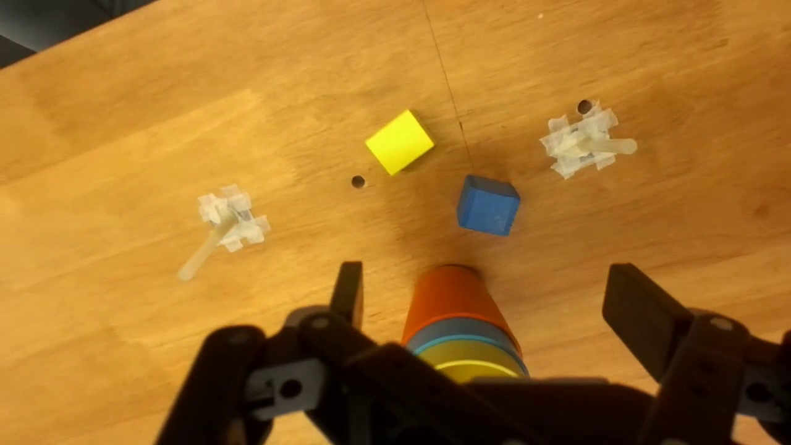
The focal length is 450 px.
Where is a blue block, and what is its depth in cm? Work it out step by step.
Position in the image: (488, 206)
Endpoints: (459, 199), (516, 212)
Span in the image = √((516 - 459)² + (212 - 199)²) = 58 px
Physical span ≈ 3.8 cm
Distance from the camera = focal length × physical span / span in the image = 450 × 3.8 / 58 = 29.5 cm
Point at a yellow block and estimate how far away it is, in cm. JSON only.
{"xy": [399, 142], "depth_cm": 28.5}
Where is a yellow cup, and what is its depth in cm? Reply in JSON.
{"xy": [476, 361], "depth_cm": 22.0}
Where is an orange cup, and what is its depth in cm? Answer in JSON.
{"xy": [454, 299], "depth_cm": 28.3}
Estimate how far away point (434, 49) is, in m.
0.29
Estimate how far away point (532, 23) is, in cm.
28.3
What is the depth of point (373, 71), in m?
0.30
